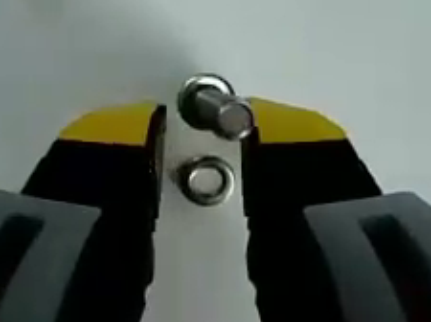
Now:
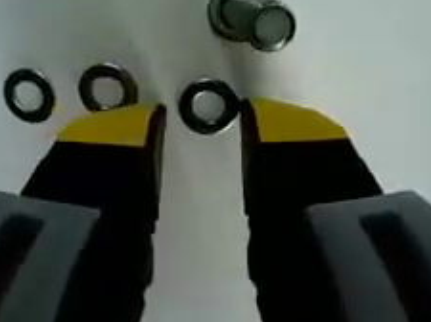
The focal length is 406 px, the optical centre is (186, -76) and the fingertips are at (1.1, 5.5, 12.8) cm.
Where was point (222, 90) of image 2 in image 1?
[217, 165]
